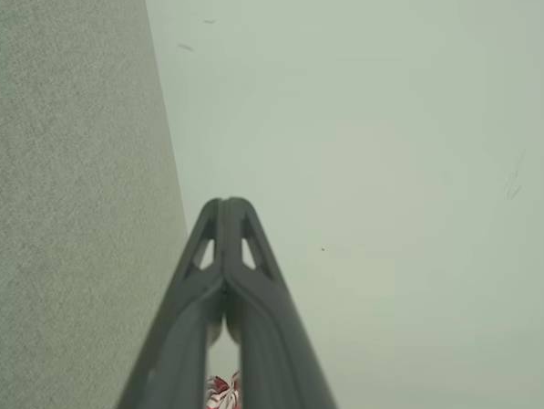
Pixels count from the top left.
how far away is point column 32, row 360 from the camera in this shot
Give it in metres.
0.21 metres.
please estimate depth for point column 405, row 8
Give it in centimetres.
49 centimetres.
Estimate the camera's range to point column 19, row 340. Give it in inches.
8 inches.
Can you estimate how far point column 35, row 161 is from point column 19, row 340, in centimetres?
9 centimetres.
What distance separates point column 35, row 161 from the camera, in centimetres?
22 centimetres.
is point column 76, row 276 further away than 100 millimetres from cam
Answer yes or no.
Yes.
